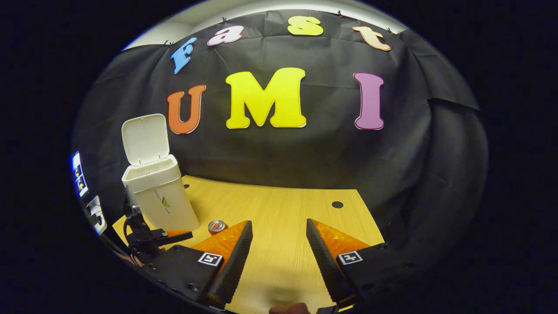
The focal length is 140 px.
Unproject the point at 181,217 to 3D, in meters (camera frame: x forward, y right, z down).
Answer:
(0.338, -0.322, 0.206)

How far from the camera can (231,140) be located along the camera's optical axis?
0.62 metres

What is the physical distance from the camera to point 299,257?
0.32 m

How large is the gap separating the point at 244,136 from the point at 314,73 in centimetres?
44.1

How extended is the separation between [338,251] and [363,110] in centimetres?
60.1

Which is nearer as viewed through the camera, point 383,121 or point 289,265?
point 289,265

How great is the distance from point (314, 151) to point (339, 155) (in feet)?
0.39

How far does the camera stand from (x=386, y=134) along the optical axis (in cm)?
50.0

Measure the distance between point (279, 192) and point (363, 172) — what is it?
0.43m

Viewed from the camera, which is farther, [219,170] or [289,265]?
[219,170]

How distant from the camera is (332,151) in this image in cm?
57.9

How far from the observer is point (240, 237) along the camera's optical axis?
10.5cm

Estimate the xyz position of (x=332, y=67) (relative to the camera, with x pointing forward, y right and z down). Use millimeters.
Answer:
(437, 226, -459)

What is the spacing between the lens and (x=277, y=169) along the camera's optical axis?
25.96 inches

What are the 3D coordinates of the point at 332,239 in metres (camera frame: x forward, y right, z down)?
(0.096, 0.044, 0.075)

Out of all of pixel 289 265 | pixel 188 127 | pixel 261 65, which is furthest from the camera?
pixel 188 127

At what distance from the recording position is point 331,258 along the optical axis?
0.07 metres

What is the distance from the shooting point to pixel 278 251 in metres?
0.34

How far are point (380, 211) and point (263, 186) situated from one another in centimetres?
75.3

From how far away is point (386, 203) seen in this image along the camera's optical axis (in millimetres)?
631

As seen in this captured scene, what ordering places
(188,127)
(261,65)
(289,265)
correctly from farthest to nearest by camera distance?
(188,127) > (261,65) > (289,265)

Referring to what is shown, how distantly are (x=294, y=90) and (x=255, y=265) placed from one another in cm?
69.8
